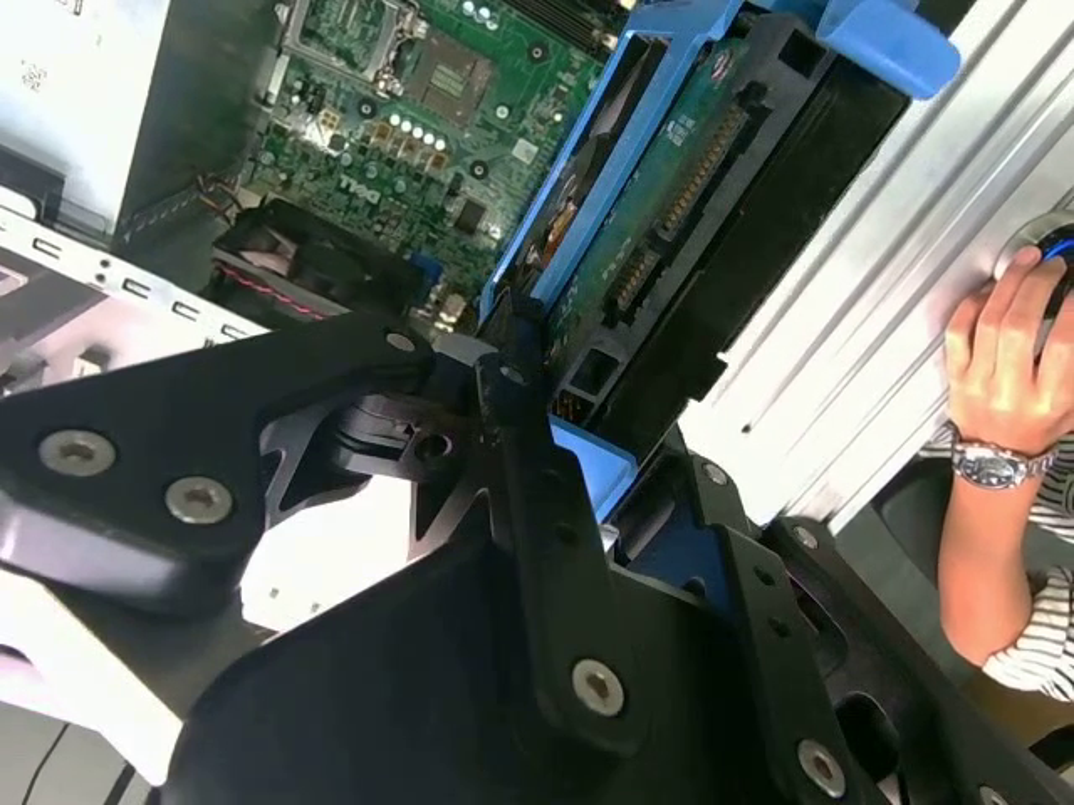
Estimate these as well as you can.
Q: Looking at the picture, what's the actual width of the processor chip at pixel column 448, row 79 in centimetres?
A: About 4.1 cm, judging by the image.
